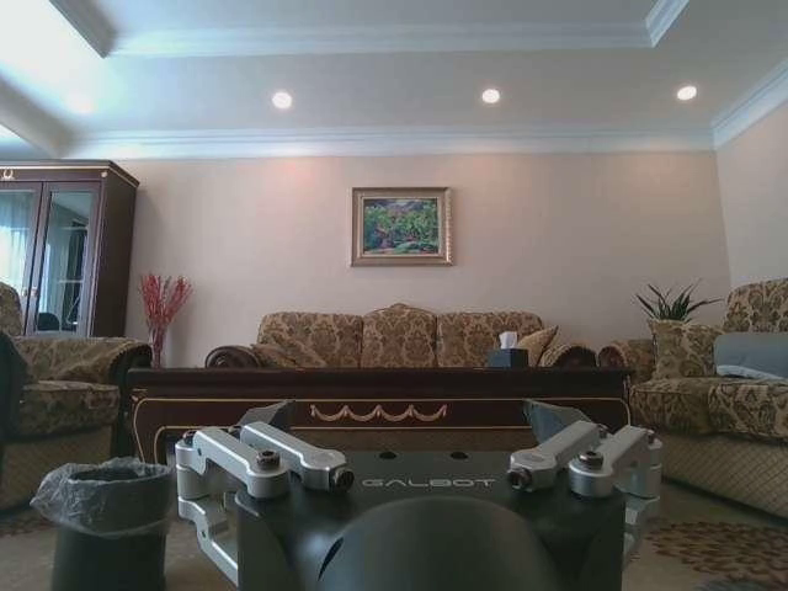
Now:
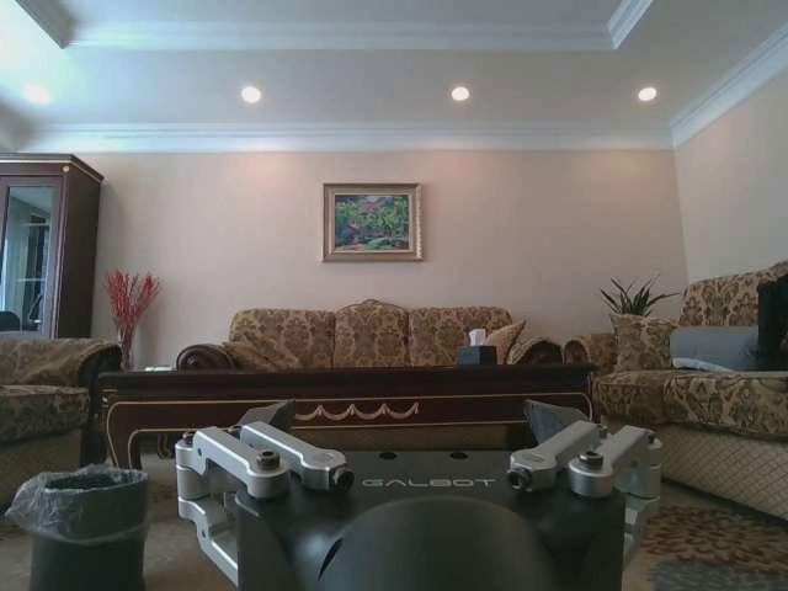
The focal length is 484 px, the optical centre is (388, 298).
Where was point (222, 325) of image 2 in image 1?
[251, 328]
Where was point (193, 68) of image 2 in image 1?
[226, 74]
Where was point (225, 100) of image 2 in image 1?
[257, 106]
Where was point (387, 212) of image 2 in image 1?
[416, 216]
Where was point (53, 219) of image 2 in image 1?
[91, 224]
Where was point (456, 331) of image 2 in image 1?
[485, 337]
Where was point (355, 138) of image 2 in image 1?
[384, 142]
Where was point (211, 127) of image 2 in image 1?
[243, 133]
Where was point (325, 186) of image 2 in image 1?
[354, 190]
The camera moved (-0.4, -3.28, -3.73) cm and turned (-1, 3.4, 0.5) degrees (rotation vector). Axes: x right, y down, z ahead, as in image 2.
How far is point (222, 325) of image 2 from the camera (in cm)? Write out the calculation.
In image 1: (251, 328)
Lens distortion: small
Without the rotation = (251, 328) rotated by (1, -3.4, -0.5) degrees = (220, 321)
Disparity in y = 321 - 325 = -4 px, too small to triangulate
Depth ≈ 372.6 cm
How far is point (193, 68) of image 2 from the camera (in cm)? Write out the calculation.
In image 1: (226, 74)
Lens distortion: small
Without the rotation = (226, 74) rotated by (1, -3.4, -0.5) degrees = (190, 60)
Disparity in y = 60 - 68 = -8 px, too small to triangulate
Depth ≈ 321.6 cm
